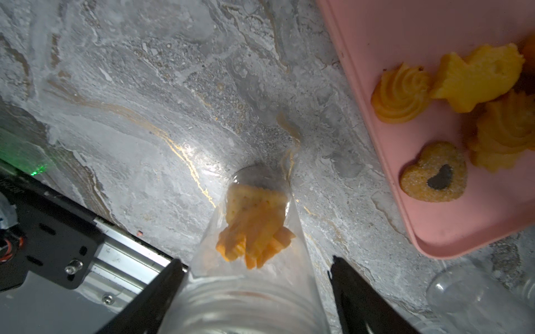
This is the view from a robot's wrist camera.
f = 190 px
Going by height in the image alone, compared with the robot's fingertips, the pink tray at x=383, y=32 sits higher.
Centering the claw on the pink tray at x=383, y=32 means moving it 3 inches right and 4 inches up.
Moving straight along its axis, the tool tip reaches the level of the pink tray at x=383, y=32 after 4 inches.
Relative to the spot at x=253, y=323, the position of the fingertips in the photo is higher.
